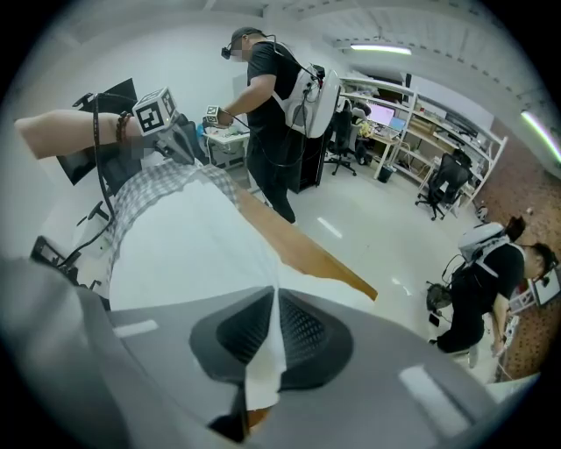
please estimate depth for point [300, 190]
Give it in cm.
I'd say 169.3 cm.

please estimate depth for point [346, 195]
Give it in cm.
I'd say 170.0 cm.

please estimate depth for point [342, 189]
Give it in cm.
I'd say 177.0 cm.

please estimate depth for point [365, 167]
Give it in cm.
I'd say 230.5 cm.

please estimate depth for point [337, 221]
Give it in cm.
I'd say 139.5 cm.

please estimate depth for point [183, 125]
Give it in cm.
I'd say 128.1 cm.

